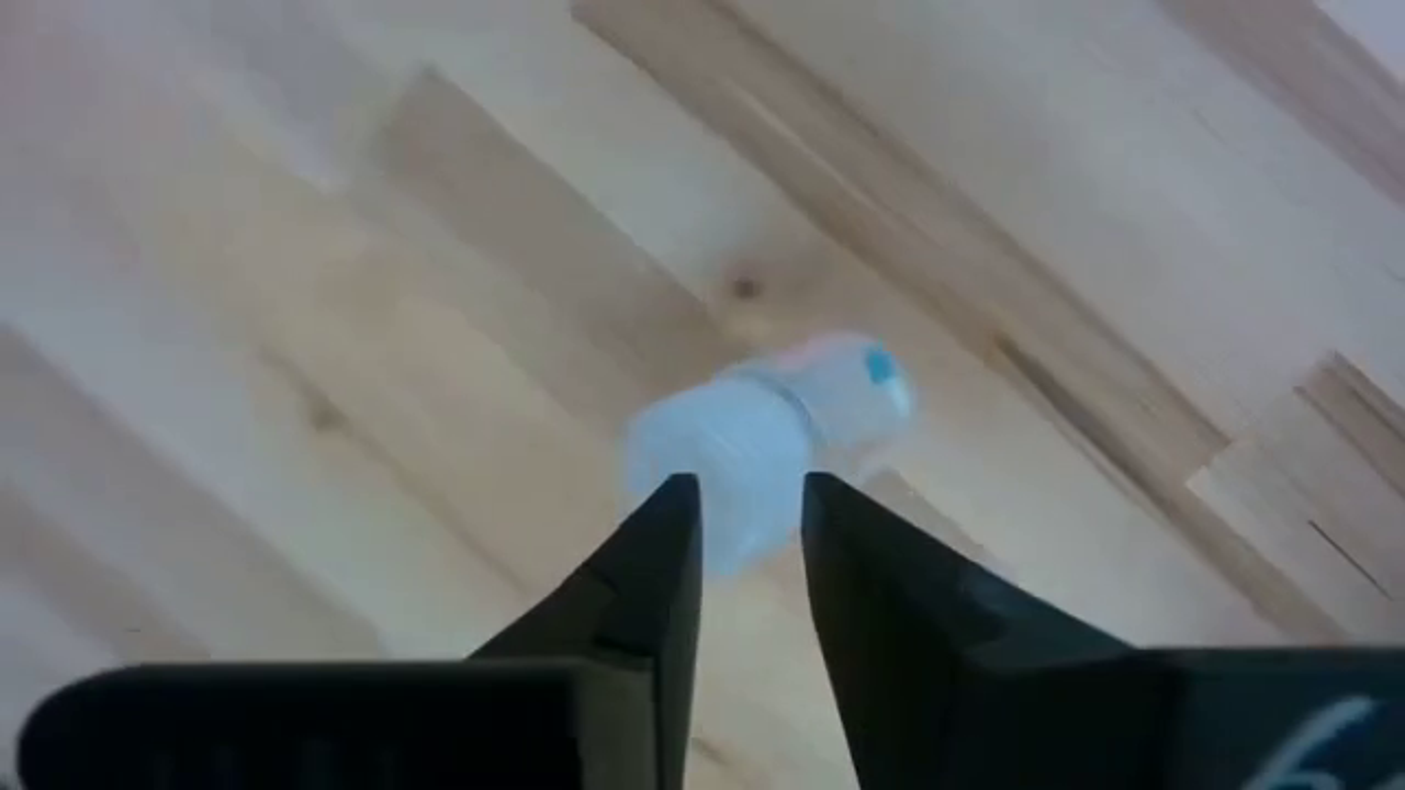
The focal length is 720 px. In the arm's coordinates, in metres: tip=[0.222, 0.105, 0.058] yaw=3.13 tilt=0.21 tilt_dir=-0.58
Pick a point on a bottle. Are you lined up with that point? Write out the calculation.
Bottle: at (802, 409)
Spot straight below the gripper: (785, 425)
Error right in the picture ~ 0.004 m
Error up in the picture ~ 0.002 m
Picture right, in the arm's axes = (cos(yaw), sin(yaw)) = (cos(3.13), sin(3.13)) = (-1.000, 0.012)
Picture up, in the arm's axes = (-sin(yaw), cos(yaw)) = (-0.012, -1.000)
Move = error right * picture right + error up * picture up = 0.004 * (-1.000, 0.012) + 0.002 * (-0.012, -1.000) = (-0.004, -0.002) m
Target = tip + move = (0.222, 0.105) + (-0.004, -0.002) = (0.218, 0.103) m
Length of the move = sqrt((-0.004)**2 + (-0.002)**2) = 0.004 m
Lined up (within 0.02 m)? 0.004 < 0.02, so yes
